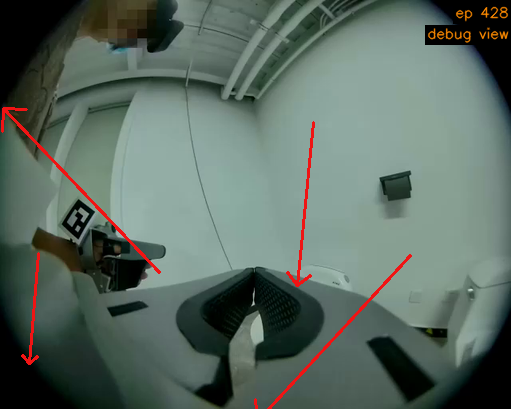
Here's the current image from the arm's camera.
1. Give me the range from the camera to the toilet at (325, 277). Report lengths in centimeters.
60.4 centimeters
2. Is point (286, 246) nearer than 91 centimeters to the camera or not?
No
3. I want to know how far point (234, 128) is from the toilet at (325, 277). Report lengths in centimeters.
170.2 centimeters
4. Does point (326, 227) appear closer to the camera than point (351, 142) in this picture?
No
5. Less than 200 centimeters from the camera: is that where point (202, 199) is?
Yes
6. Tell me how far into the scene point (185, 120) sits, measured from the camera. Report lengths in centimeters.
102.7 centimeters
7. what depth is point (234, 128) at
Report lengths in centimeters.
133.7 centimeters
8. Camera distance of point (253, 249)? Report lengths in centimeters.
117.2 centimeters
